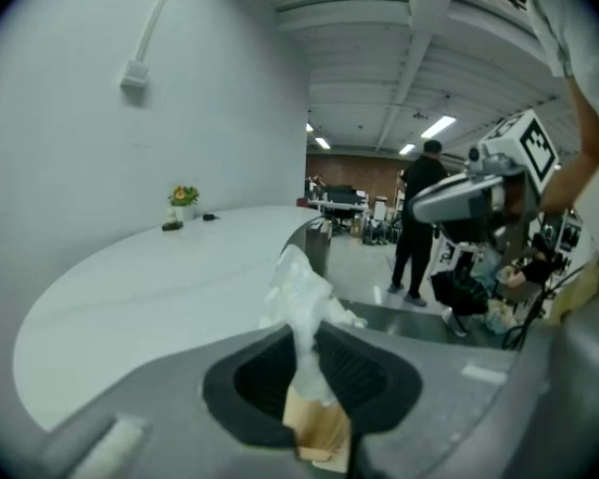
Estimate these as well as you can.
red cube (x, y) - No red cube in this image
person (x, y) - (x=421, y=229)
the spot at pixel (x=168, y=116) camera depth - 0.45m
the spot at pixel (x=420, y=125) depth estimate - 2.55m
